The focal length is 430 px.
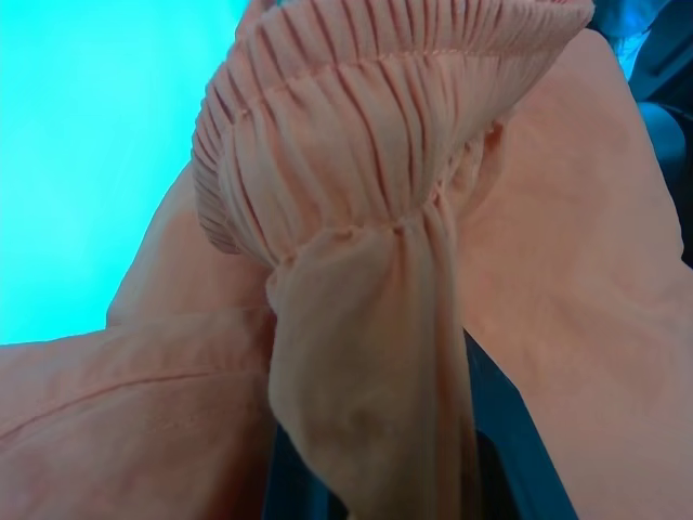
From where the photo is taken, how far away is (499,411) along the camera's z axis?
0.067 metres

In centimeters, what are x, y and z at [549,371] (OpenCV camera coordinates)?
(4.6, 2.5, 9.7)

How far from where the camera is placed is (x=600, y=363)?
9.9cm

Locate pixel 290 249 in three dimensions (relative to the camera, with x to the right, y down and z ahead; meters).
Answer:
(-0.008, -0.002, 0.063)

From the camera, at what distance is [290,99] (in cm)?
6.2

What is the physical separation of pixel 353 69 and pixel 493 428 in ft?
0.188

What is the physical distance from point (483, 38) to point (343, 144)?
3.1 cm

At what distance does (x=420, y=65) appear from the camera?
0.064 m

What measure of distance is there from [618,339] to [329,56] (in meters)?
0.092

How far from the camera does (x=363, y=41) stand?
6.2cm

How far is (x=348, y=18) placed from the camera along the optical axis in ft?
0.202

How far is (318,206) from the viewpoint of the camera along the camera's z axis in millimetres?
61

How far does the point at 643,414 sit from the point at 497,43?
8.5cm

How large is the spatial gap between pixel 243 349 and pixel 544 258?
7.7cm

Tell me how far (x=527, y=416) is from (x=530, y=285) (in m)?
0.045

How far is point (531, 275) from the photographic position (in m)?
0.106

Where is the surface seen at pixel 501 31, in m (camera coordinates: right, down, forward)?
(0.025, -0.038, 0.070)

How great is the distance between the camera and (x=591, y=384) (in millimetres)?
97
